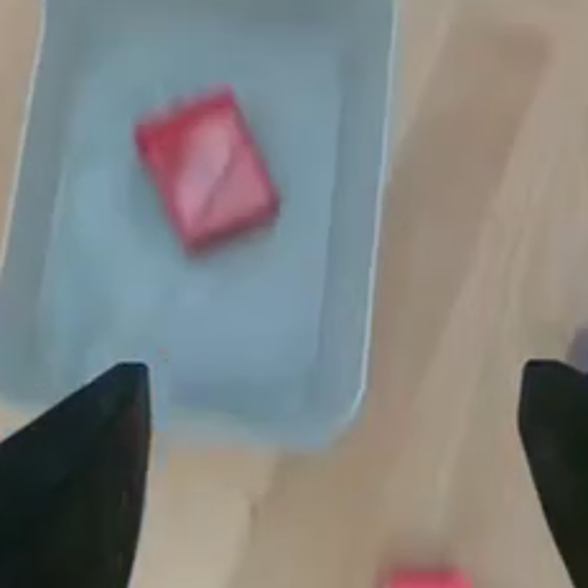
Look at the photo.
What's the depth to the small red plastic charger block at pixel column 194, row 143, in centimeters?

~35.0 centimeters

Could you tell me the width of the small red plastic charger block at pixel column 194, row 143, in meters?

~0.044 meters

